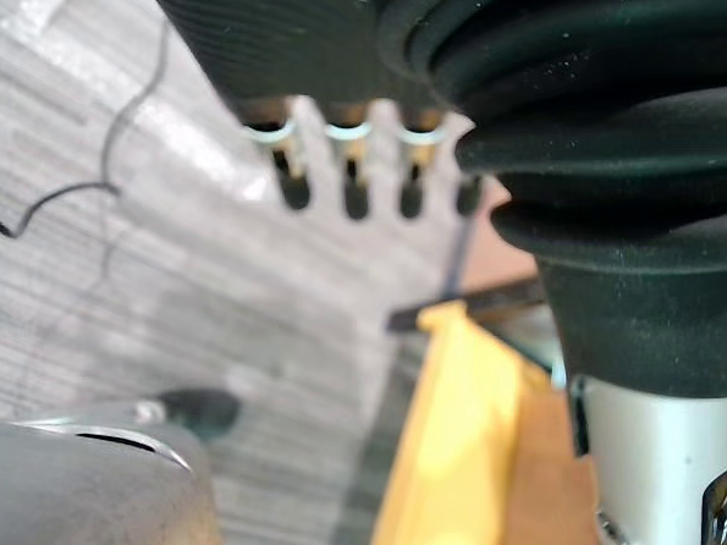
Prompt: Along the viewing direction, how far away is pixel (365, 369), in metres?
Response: roughly 0.656 m

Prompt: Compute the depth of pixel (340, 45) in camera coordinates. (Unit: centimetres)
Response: roughly 8.3 cm

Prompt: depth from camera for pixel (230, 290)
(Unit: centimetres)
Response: roughly 56.7 cm

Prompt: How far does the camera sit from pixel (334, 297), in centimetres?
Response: roughly 65.5 cm

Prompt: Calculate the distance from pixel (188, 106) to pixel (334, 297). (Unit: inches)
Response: roughly 15.0 in

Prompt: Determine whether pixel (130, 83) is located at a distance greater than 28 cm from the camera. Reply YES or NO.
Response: YES

